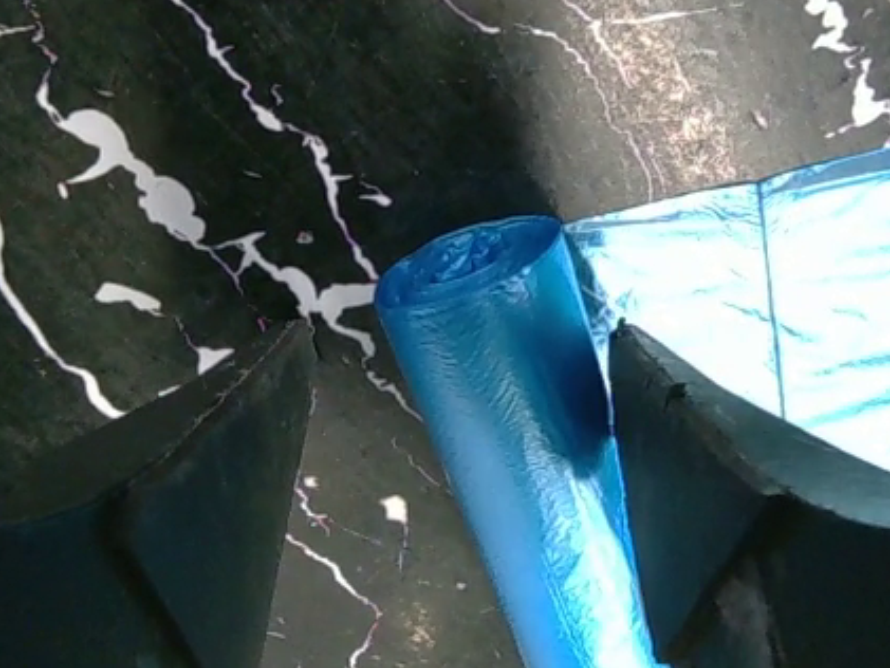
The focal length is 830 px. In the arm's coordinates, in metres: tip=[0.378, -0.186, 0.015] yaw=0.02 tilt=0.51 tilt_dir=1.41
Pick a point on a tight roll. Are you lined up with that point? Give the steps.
Tight roll: at (478, 309)
Going straight down, the gripper lands at: (455, 338)
Offset right in the image ≈ 0.001 m
Offset up in the image ≈ 0.016 m
Image right, in the arm's axes = (cos(yaw), sin(yaw)) = (cos(0.02), sin(0.02)) = (1.000, 0.020)
Image up, in the arm's axes = (-sin(yaw), cos(yaw)) = (-0.020, 1.000)
Move = offset right × image right + offset up × image up = 0.001 × (1.000, 0.020) + 0.016 × (-0.020, 1.000) = (0.001, 0.016) m
Goal = tip + move = (0.378, -0.186) + (0.001, 0.016) = (0.379, -0.170) m
Distance to move = √(0.001² + 0.016²) = 0.016 m
Lined up (within 0.02 m)? 0.016 < 0.02, so yes
